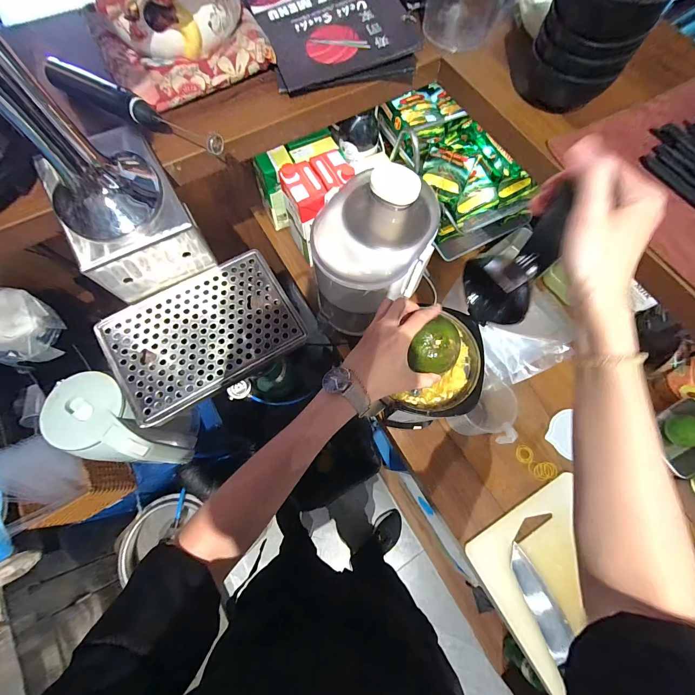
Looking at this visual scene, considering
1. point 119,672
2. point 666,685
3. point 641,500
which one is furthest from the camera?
point 641,500

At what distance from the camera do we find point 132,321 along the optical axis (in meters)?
0.414

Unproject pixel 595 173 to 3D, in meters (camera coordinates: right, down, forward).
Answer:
(0.173, -0.121, 0.219)

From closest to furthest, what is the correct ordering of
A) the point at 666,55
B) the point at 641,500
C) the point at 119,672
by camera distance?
the point at 119,672
the point at 641,500
the point at 666,55

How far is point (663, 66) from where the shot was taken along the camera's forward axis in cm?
49.5

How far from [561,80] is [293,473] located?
22.75 inches

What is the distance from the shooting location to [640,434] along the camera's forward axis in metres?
0.228

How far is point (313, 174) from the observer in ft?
1.879

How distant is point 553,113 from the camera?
1.430 ft

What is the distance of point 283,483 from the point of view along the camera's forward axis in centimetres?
30.9

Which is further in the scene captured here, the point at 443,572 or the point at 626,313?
the point at 443,572

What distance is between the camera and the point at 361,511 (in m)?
1.322

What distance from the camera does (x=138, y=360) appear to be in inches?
16.00

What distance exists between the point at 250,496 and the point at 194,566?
0.066m

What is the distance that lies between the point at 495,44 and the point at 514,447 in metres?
0.678

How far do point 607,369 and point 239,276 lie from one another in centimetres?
42.3

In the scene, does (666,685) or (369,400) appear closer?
(666,685)

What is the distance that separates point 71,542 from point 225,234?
2.674ft

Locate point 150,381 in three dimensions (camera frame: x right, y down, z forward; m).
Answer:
(-0.250, 0.043, 0.400)

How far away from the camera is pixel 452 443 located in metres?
0.613

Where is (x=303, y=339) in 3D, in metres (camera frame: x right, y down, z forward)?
(-0.061, -0.012, 0.439)

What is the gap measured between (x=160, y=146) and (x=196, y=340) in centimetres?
25.6

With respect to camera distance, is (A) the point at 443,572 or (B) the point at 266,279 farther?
(A) the point at 443,572
